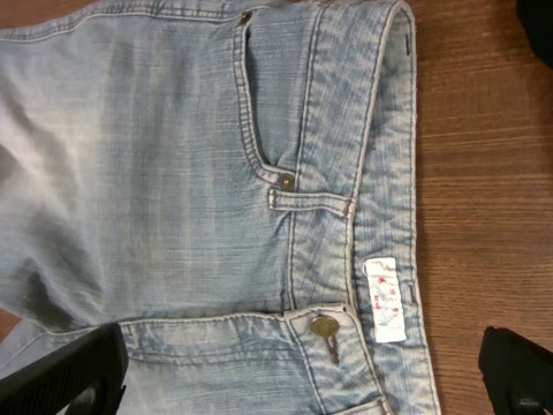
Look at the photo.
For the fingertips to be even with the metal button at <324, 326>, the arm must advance 10.8 cm.
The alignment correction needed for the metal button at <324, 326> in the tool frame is 0.8 cm right and 9.2 cm down.
